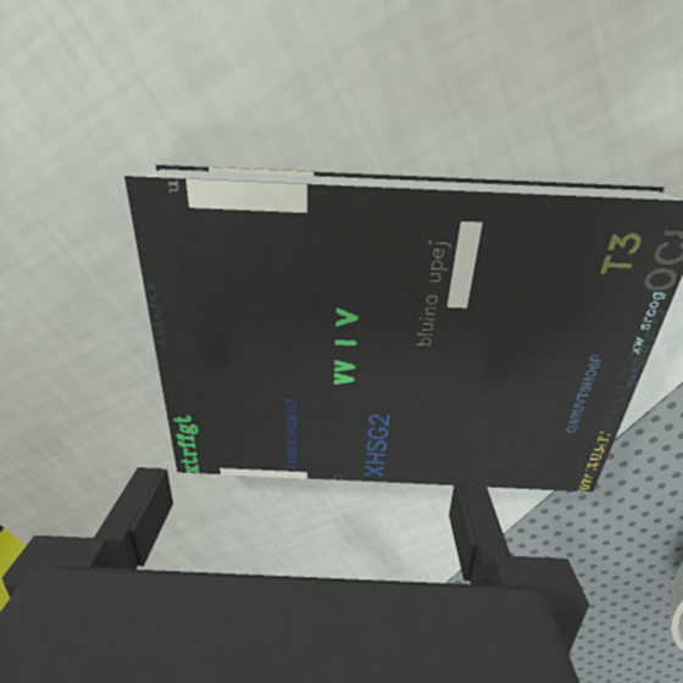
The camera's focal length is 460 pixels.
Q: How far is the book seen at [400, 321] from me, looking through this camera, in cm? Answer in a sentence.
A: Measured from the camera, the book seen at [400, 321] is 15.8cm away.
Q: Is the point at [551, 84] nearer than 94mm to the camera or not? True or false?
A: False.
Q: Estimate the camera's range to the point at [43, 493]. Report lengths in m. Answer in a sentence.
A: The point at [43, 493] appears at a camera distance of 0.239m.
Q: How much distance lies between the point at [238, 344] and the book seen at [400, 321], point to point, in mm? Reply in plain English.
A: Straight-line distance, the point at [238, 344] to the book seen at [400, 321]: 58mm.
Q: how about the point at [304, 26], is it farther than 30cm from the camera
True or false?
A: False.
